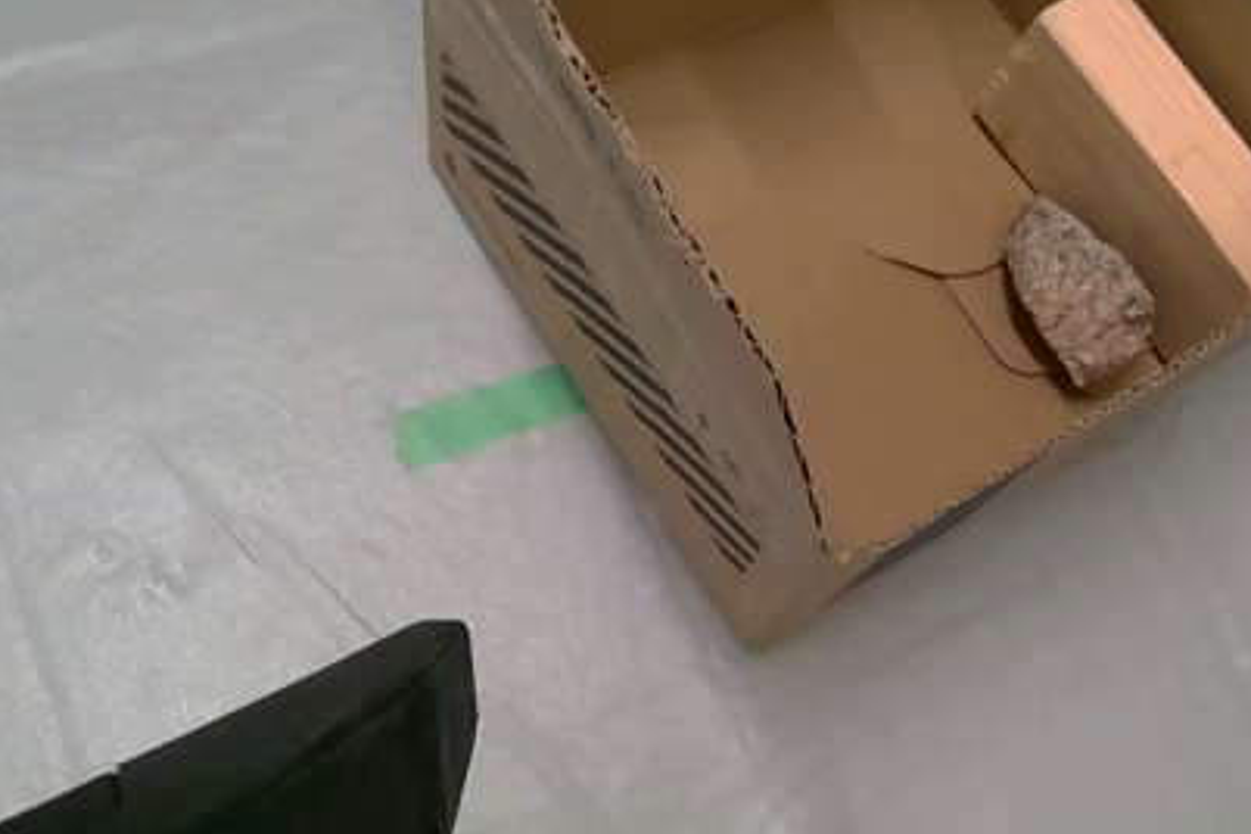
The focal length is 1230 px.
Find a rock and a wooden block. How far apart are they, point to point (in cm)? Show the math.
Rock: at (1084, 294), depth ≈ 42.9 cm
Wooden block: at (1100, 113), depth ≈ 41.7 cm
Gap across the image ≈ 6.0 cm
Depth gap = 42.9 - 41.7 = 1.2 cm
Total distance = sqrt(gap across the image^2 + depth gap^2) = sqrt(6.0^2 + 1.2^2) = 6.1 cm
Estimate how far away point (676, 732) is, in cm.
37.4
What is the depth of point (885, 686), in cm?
39.5
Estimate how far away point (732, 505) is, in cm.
32.7
